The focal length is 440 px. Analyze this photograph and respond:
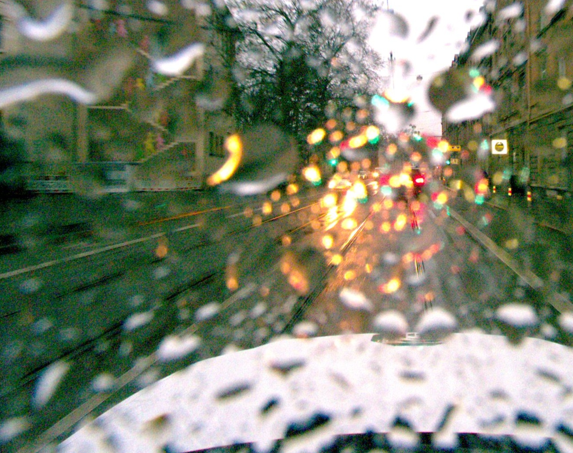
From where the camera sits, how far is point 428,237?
31.1 ft

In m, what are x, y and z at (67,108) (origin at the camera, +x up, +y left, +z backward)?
(7.41, 12.96, -30.70)

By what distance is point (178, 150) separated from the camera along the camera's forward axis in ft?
102

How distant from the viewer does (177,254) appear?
8786 millimetres

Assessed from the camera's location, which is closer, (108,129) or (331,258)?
(331,258)

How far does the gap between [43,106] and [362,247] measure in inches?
1008

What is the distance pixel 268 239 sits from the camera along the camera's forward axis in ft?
33.2

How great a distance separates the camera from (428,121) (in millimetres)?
41857

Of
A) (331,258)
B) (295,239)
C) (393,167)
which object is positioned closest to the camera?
(331,258)

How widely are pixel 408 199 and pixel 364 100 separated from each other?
1528cm

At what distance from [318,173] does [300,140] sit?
2550cm

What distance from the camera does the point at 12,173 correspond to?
26.4m

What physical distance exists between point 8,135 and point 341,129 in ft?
146

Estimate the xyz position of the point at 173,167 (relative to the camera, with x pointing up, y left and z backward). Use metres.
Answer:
(3.68, 6.43, -28.88)

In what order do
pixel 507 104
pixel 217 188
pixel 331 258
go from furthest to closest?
1. pixel 217 188
2. pixel 507 104
3. pixel 331 258

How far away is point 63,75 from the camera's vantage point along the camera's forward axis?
98.4ft

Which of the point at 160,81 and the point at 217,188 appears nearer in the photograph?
the point at 160,81

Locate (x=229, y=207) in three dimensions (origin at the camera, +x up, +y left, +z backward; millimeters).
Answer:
(891, 2221, -20344)

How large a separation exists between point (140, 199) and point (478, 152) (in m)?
30.5

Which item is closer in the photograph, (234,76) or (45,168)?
(234,76)

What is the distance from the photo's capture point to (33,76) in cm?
2713

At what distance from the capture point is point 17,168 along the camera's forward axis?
87.3ft

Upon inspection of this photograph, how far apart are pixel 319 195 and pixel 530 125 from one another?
525 inches
